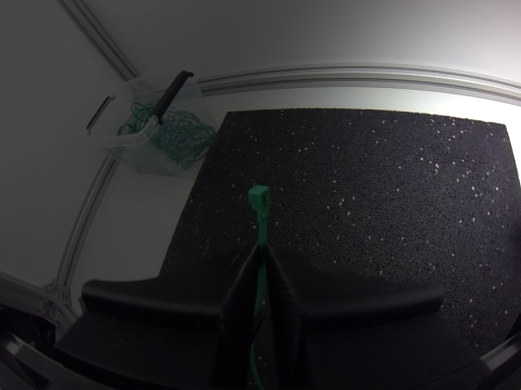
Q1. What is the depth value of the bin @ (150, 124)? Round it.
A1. 13 inches

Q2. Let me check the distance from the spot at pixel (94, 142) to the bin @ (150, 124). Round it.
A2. 7 inches

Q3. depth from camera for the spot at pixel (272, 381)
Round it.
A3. 10 inches

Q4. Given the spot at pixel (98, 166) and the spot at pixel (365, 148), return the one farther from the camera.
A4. The spot at pixel (98, 166)

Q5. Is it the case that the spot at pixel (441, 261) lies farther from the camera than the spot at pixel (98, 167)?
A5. No

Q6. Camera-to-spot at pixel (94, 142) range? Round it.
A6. 16 inches

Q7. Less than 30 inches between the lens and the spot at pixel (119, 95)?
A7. Yes

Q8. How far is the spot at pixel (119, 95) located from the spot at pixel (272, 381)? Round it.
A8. 27 inches

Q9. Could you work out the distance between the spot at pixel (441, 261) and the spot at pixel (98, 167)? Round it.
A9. 33 inches

